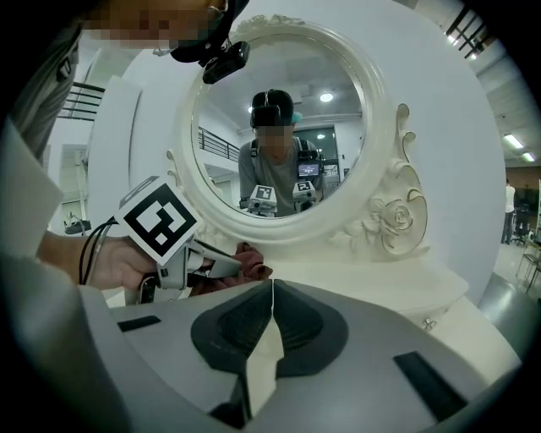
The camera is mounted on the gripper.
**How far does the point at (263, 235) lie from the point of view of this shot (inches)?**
Around 10.0 in

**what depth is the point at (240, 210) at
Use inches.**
Around 11.7 in

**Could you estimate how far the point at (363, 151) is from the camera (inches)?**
Around 7.8 in

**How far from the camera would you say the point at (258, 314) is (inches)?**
Around 3.3 in

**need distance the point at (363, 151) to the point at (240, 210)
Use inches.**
Around 11.4 in

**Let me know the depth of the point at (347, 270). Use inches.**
Around 8.7 in

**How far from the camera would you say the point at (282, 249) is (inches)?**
Around 10.4 in

